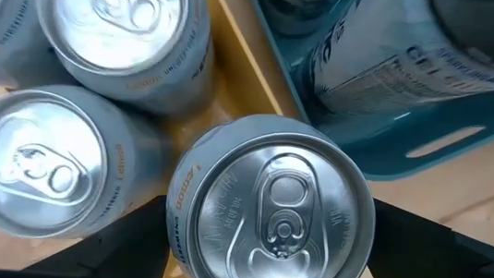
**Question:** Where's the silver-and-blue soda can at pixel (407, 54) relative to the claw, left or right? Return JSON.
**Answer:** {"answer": "right"}

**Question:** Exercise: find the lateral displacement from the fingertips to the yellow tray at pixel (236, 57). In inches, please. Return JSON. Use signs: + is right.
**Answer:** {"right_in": -0.4}

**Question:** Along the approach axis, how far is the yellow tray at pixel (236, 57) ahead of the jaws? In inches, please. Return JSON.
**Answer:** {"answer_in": 3.2}

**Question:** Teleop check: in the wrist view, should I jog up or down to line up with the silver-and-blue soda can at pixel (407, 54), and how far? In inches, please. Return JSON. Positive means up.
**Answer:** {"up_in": 2.1}

